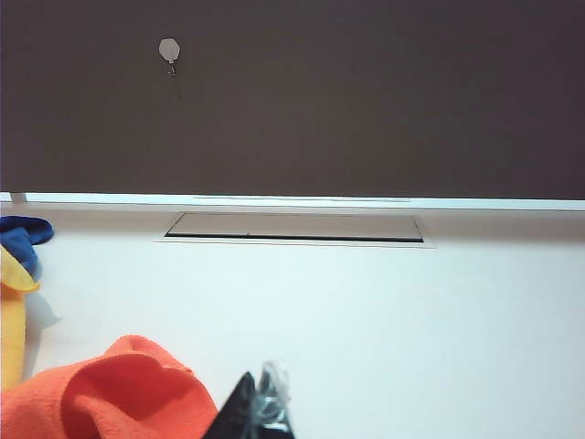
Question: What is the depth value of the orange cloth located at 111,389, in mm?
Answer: 267 mm

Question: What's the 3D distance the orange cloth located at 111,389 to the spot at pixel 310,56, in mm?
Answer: 506 mm

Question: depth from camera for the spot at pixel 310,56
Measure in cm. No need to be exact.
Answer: 61 cm

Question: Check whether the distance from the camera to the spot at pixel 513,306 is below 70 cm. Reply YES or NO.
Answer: YES

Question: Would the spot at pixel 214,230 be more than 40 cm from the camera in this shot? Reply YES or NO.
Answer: YES

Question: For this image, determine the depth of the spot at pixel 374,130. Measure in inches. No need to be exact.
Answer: 25 in

